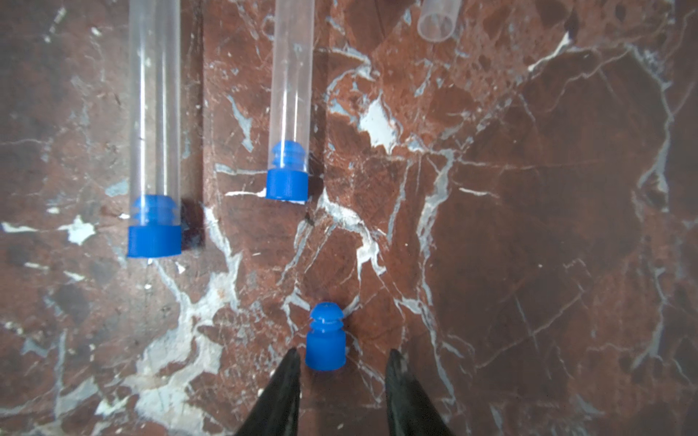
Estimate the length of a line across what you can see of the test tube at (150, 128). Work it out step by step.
Physical size ≈ 1.9 cm
Edge pixels: (129, 128), (180, 129)
Size in pixels = √((180 - 129)² + (129 - 128)²) = 51 px
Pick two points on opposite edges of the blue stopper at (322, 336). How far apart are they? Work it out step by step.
Physical size ≈ 1.5 cm
Edge pixels: (307, 336), (345, 336)
Size in pixels = 345 - 307 = 38 px
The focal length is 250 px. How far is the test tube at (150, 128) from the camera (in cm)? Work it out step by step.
Distance = focal length · physical size / size in pixels = 250 · 1.9 / 51 = 9.3 cm
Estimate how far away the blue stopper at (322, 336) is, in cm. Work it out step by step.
Distance = focal length · physical size / size in pixels = 250 · 1.5 / 38 = 9.9 cm
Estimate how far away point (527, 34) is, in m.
0.115
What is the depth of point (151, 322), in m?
0.098
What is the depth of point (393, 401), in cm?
8.2
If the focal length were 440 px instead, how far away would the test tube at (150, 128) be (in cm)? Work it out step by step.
Distance = focal length · physical size / size in pixels = 440 · 1.9 / 51 = 16.4 cm
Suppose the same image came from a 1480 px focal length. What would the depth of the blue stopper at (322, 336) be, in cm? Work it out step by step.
Distance = focal length · physical size / size in pixels = 1480 · 1.5 / 38 = 58.4 cm
